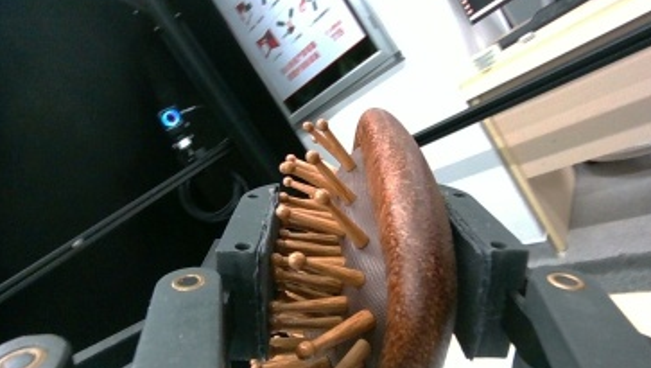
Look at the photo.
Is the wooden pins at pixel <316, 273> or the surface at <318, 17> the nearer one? The wooden pins at pixel <316, 273>
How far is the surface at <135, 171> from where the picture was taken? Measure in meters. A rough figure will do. 1.36 m
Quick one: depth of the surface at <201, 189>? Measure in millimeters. 1525 mm
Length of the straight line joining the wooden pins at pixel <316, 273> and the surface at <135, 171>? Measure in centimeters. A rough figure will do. 144 cm
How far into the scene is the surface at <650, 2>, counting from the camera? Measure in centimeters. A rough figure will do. 96 cm
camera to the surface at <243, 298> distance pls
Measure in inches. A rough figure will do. 3 in
